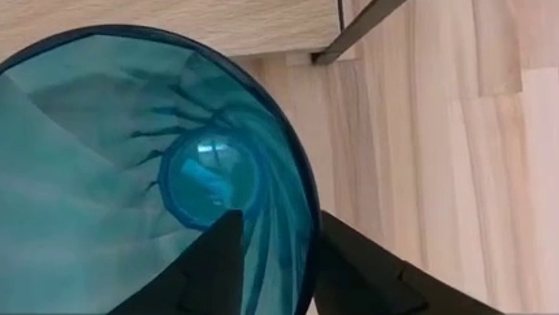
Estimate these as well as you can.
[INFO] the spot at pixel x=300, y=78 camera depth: 255mm
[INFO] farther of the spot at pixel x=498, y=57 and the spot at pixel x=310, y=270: The spot at pixel x=498, y=57
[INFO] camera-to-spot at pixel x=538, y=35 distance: 266mm
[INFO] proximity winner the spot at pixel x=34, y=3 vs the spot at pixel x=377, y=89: The spot at pixel x=34, y=3
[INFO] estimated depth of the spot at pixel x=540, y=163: 269mm
